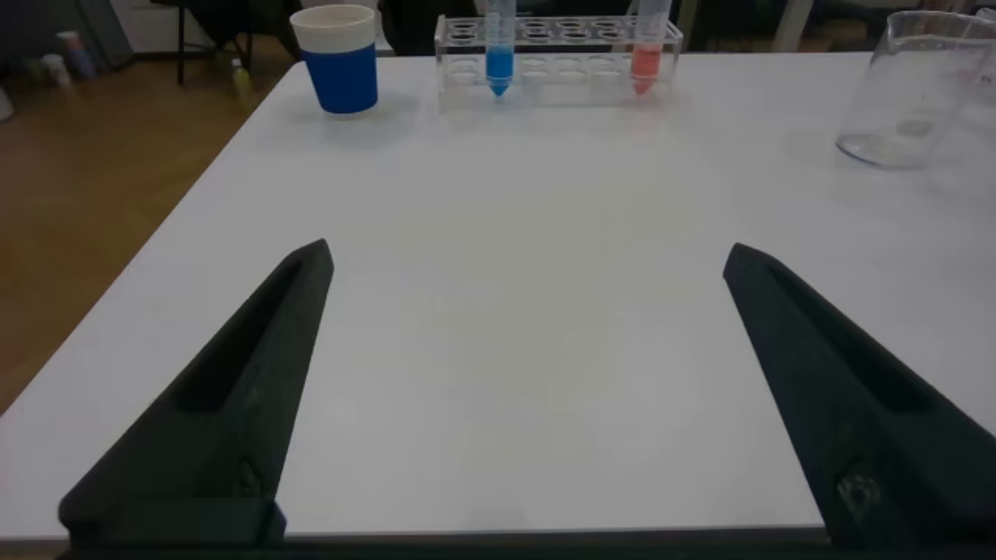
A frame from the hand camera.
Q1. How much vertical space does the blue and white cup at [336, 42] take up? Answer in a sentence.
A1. It stands 3.6 inches high.

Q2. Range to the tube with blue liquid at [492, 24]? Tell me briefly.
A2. Somewhere near 18.4 inches.

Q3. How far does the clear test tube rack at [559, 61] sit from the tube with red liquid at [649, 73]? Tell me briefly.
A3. Around 5.7 inches, point to point.

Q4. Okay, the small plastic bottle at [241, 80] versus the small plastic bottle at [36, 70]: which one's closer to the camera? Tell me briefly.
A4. the small plastic bottle at [241, 80]

